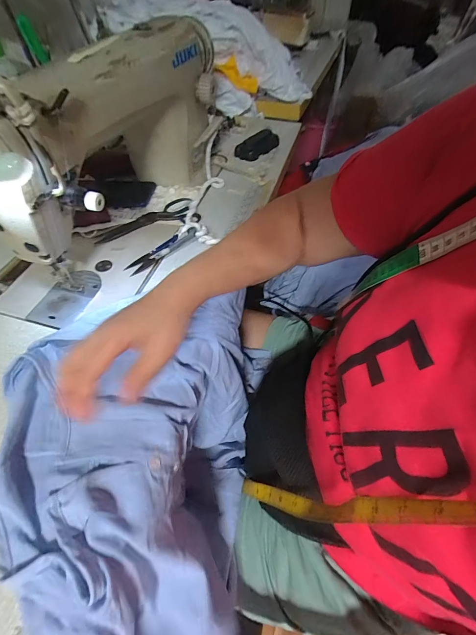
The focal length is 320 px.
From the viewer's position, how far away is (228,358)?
39.6cm

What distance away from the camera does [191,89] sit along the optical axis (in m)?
0.54

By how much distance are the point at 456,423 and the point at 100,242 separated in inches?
19.44

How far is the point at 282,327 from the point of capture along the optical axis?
59.5 centimetres

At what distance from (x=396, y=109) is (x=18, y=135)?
1304 mm

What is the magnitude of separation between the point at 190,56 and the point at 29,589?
26.98 inches

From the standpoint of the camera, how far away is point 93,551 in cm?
24.8

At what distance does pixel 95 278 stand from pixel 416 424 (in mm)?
413

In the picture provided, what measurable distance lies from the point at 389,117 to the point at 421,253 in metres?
1.21

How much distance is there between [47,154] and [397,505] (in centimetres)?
39.1

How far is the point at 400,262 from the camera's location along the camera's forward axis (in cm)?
26.8

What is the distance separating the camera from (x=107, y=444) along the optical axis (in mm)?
299

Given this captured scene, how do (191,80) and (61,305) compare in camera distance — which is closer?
(61,305)

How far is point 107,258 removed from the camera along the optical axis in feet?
1.56

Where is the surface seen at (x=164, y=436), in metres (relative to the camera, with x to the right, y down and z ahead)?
(-0.070, 0.114, 0.307)

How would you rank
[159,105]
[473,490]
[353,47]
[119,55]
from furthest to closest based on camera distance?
1. [353,47]
2. [159,105]
3. [119,55]
4. [473,490]

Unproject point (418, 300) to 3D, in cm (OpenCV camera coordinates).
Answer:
(13.6, -1.3, 24.2)

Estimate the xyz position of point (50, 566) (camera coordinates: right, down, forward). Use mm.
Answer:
(-140, 186, 239)

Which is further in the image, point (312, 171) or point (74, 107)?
point (312, 171)

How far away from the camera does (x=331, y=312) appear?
656 millimetres

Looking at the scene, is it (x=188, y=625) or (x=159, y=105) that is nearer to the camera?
(x=188, y=625)

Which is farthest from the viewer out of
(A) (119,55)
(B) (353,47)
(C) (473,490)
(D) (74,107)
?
(B) (353,47)

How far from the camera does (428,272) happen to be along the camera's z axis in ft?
0.79
